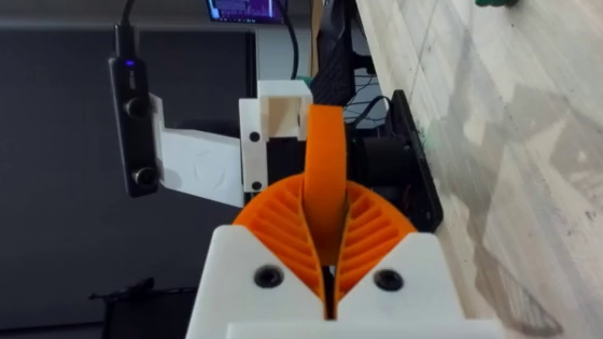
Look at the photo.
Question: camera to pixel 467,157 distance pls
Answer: About 36.2 centimeters.

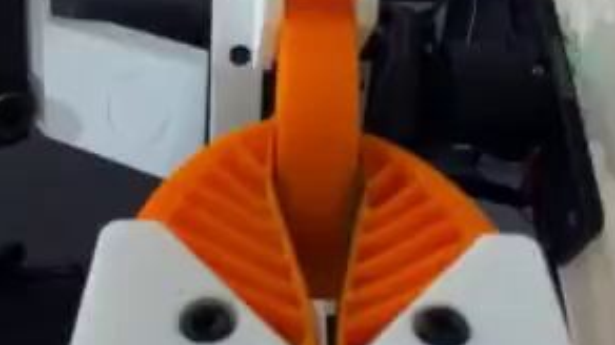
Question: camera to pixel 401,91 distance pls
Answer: About 40.6 centimeters.

